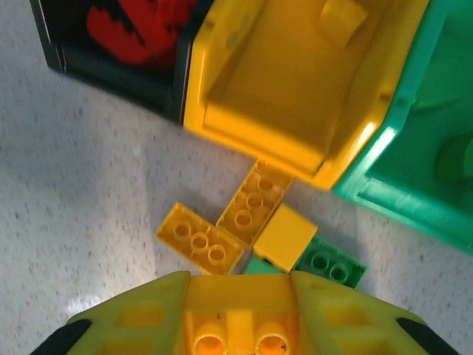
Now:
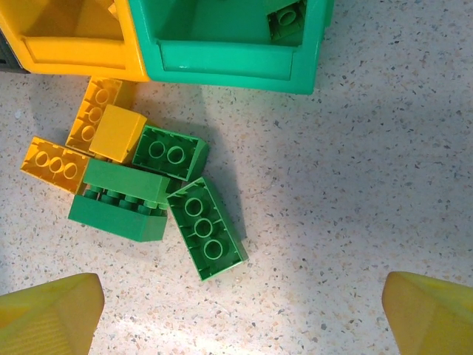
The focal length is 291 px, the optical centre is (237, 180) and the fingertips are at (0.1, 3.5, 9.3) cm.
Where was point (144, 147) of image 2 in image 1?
[306, 255]
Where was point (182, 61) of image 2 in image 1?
[379, 196]
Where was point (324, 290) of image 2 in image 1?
out of view
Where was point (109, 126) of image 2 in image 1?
[280, 228]
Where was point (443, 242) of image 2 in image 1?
out of view
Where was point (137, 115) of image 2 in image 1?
[313, 226]
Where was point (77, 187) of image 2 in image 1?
[224, 275]
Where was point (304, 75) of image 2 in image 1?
out of view
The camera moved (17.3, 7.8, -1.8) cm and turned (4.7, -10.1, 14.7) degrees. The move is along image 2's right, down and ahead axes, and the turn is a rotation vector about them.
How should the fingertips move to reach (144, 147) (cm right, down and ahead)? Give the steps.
Same point in image 1: (306, 255)
Lens distortion: small
With the camera's turn undone = (306, 255) rotated by (-4.7, 10.1, -14.7) degrees = (387, 258)
Disparity in x = 387 - 144 = 243 px
Pixels from centre = 387 - 237 = 150 px
Depth = (focal length · move right - pixels from centre · move ahead) / disparity = (291 · 17.3 - 150 · (-1.8)) / 243 = (5034.3 - (-270)) / 243 = 5304.3 / 243 = 21.8 cm
Right of the camera = (x - centre x) · depth / focal length = (144 - 237) · 21.8 / 291 = -7.0 cm
Down from the camera = (y - centre y) · depth / focal length = (147 - 180) · 21.8 / 291 = -2.5 cm
Offset = (right, down, depth) - fingertips = (-7.0, -2.5, 21.8) - (0.1, 3.5, 9.3) = (-7.1, -6.0, 12.5) cm
Would closing now pinch that exact spot? no
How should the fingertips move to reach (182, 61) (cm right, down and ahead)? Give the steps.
Same point in image 1: (379, 196)
Lens distortion: small
With the camera's turn undone = (379, 196) rotated by (-4.7, 10.1, -14.7) degrees = (452, 175)
Disparity in x = 452 - 182 = 270 px
Pixels from centre = 452 - 237 = 215 px
Depth = (focal length · move right - pixels from centre · move ahead) / disparity = (291 · 17.3 - 215 · (-1.8)) / 270 = (5034.3 - (-387)) / 270 = 5421.3 / 270 = 20.1 cm
Right of the camera = (x - centre x) · depth / focal length = (182 - 237) · 20.1 / 291 = -3.8 cm
Down from the camera = (y - centre y) · depth / focal length = (61 - 180) · 20.1 / 291 = -8.2 cm
Offset = (right, down, depth) - fingertips = (-3.8, -8.2, 20.1) - (0.1, 3.5, 9.3) = (-3.9, -11.7, 10.8) cm
Would closing now pinch that exact spot? no
